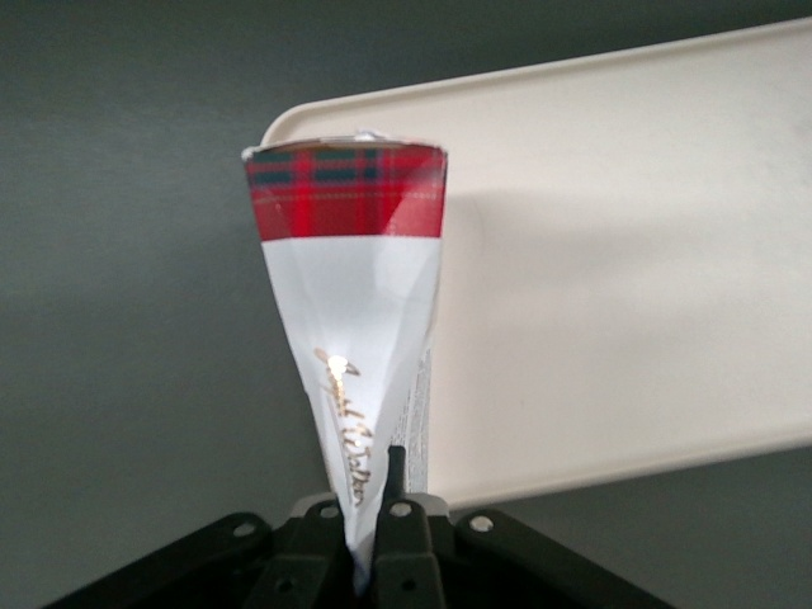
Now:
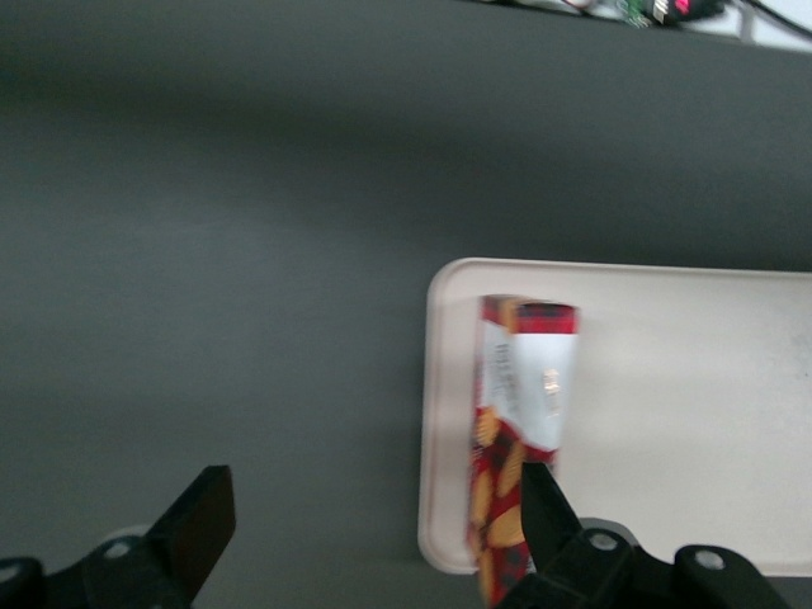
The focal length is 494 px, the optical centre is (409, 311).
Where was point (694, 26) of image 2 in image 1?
out of view
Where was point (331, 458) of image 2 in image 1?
[193, 419]
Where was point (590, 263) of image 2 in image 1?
[480, 75]
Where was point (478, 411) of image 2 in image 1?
hidden
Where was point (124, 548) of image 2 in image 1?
on the gripper
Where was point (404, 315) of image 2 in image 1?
[230, 211]
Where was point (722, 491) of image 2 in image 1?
[713, 357]
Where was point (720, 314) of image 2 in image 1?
[684, 113]
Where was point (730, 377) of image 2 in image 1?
[708, 203]
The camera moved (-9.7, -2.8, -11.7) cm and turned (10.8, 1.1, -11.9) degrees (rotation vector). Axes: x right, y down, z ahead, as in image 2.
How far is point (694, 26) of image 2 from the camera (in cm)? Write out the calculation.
Match in image 1: out of view, so can't triangulate
Depth by eye ≈ 40.7 cm
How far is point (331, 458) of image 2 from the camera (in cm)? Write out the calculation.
Match in image 1: (193, 419)
Lens distortion: small
Without the rotation = (193, 419) rotated by (-10.8, -1.1, 11.9) degrees = (141, 470)
Disparity in x = 141 − 331 = -190 px
Pixels from centre = 141 − 409 = -268 px
Depth = (focal length × move right − pixels from centre × move ahead) / disparity = (494 × (-9.7) − (-268) × (-11.7)) / (-190) = (-4791.8 − 3135.6) / (-190) = -7927.4 / (-190) = 41.7 cm
